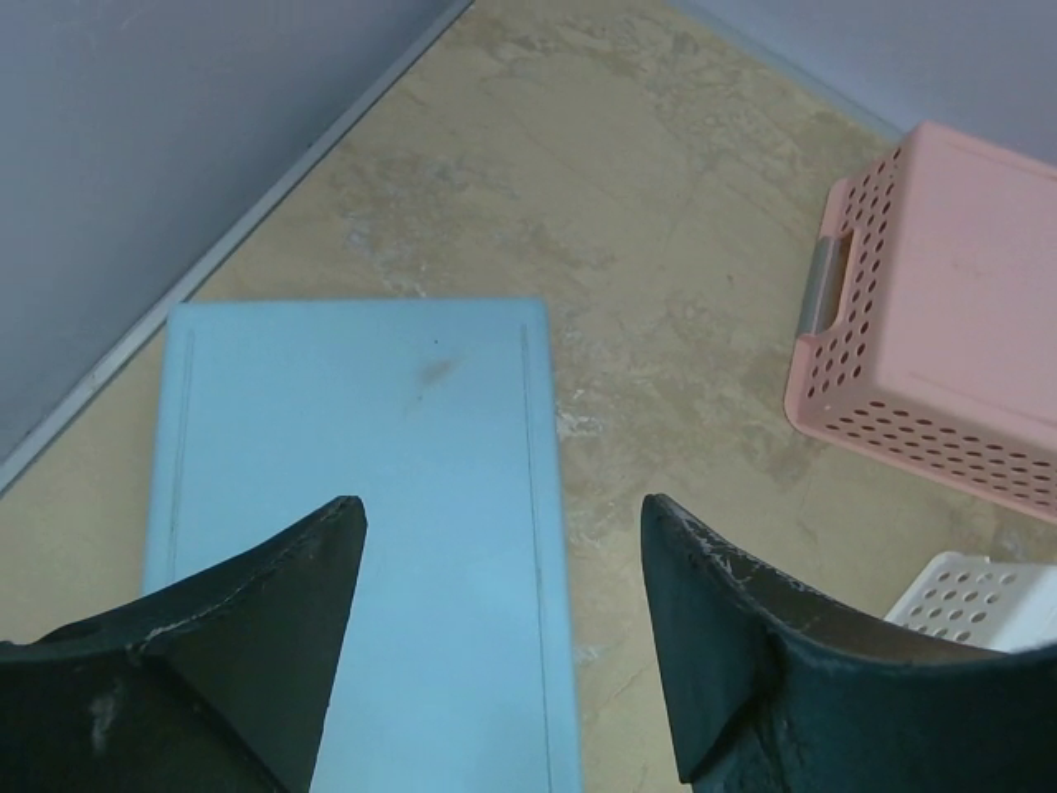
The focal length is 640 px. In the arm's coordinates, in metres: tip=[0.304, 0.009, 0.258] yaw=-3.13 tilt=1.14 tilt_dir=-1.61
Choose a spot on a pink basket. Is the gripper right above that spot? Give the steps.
Pink basket: pixel (922, 372)
Where the gripper would land: (478, 561)
Offset right in the picture ≈ 0.242 m
Offset up in the picture ≈ 0.101 m
Picture right, in the arm's axes = (cos(yaw), sin(yaw)) = (cos(-3.13), sin(-3.13)) = (-1.000, -0.012)
Picture up, in the arm's axes = (-sin(yaw), cos(yaw)) = (0.012, -1.000)
Move = offset right * picture right + offset up * picture up = 0.242 * (-1.000, -0.012) + 0.101 * (0.012, -1.000) = (-0.241, -0.104) m
Goal = tip + move = (0.304, 0.009) + (-0.241, -0.104) = (0.063, -0.095) m
Distance to move = sqrt((-0.241)^2 + (-0.104)^2) = 0.262 m
Lined up (within 0.02 m)? 0.262 >= 0.02, so no
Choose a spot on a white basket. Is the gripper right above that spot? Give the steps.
White basket: pixel (978, 602)
Where the gripper would land: (478, 561)
Offset right in the picture ≈ 0.276 m
Offset up in the picture ≈ -0.020 m
Picture right, in the arm's axes = (cos(yaw), sin(yaw)) = (cos(-3.13), sin(-3.13)) = (-1.000, -0.012)
Picture up, in the arm's axes = (-sin(yaw), cos(yaw)) = (0.012, -1.000)
Move = offset right * picture right + offset up * picture up = 0.276 * (-1.000, -0.012) + (-0.020) * (0.012, -1.000) = (-0.276, 0.017) m
Goal = tip + move = (0.304, 0.009) + (-0.276, 0.017) = (0.028, 0.026) m
Distance to move = sqrt((-0.276)^2 + 0.017^2) = 0.277 m
Lined up (within 0.02 m)? 0.277 >= 0.02, so no
